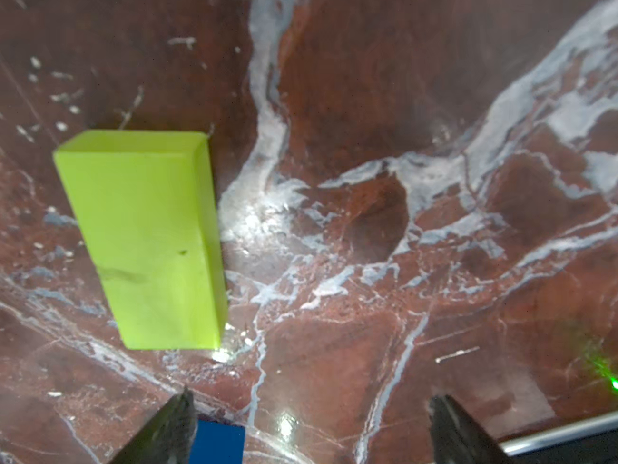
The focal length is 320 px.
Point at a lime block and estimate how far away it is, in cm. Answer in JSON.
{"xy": [144, 238], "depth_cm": 8.0}
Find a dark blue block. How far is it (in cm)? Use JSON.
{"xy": [215, 457], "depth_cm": 13.9}
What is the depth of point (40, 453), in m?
0.16
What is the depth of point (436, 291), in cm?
11.4
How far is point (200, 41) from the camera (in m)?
0.07
